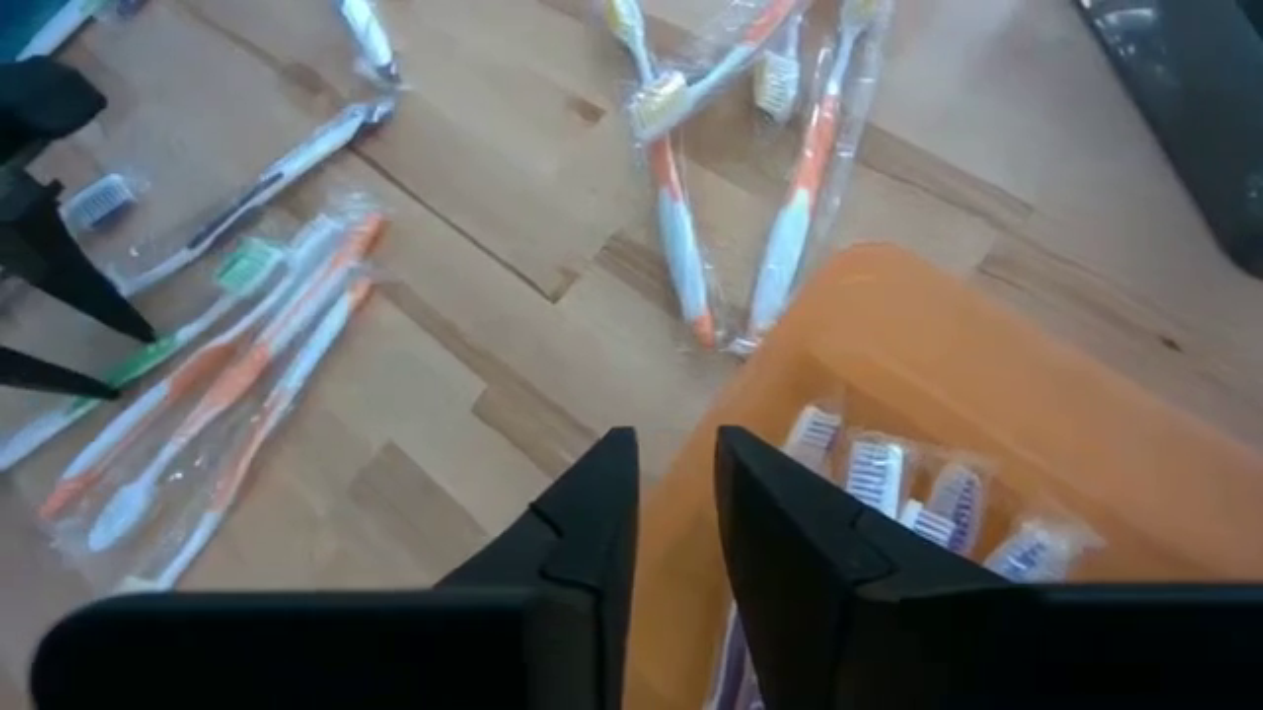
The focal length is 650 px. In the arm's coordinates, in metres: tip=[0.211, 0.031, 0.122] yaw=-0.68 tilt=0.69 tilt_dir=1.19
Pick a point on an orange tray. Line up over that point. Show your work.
Orange tray: at (954, 377)
Spot straight below the gripper: (745, 505)
Offset right in the image ≈ 0.078 m
Offset up in the image ≈ 0.045 m
Image right, in the arm's axes = (cos(yaw), sin(yaw)) = (cos(-0.68), sin(-0.68)) = (0.778, -0.629)
Image up, in the arm's axes = (-sin(yaw), cos(yaw)) = (0.629, 0.778)
Move = offset right × image right + offset up × image up = 0.078 × (0.778, -0.629) + 0.045 × (0.629, 0.778) = (0.089, -0.014) m
Target = tip + move = (0.211, 0.031) + (0.089, -0.014) = (0.300, 0.017) m
Length of the move = √(0.089² + (-0.014)²) = 0.090 m
Lined up already (within 0.02 m)? 0.090 ≥ 0.02, so no
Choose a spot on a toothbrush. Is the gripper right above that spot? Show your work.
Toothbrush: at (792, 227)
Spot straight below the gripper: (745, 505)
Offset right in the image ≈ 0.024 m
Offset up in the image ≈ 0.107 m
Image right, in the arm's axes = (cos(yaw), sin(yaw)) = (cos(-0.68), sin(-0.68)) = (0.778, -0.629)
Image up, in the arm's axes = (-sin(yaw), cos(yaw)) = (0.629, 0.778)
Move = offset right × image right + offset up × image up = 0.024 × (0.778, -0.629) + 0.107 × (0.629, 0.778) = (0.086, 0.068) m
Target = tip + move = (0.211, 0.031) + (0.086, 0.068) = (0.297, 0.099) m
Length of the move = √(0.086² + 0.068²) = 0.110 m
Lined up (within 0.02 m)? 0.110 ≥ 0.02, so no
